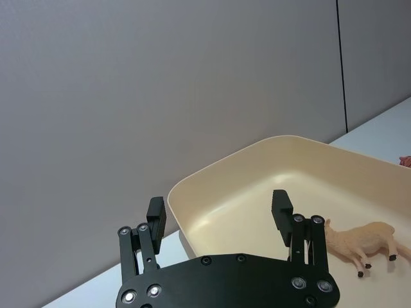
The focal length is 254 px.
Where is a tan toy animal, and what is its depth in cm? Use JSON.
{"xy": [363, 241], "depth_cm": 26.9}
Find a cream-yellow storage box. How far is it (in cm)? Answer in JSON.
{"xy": [212, 186], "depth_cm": 42.3}
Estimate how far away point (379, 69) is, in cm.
55.4
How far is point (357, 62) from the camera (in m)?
0.516
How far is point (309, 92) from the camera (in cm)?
48.1
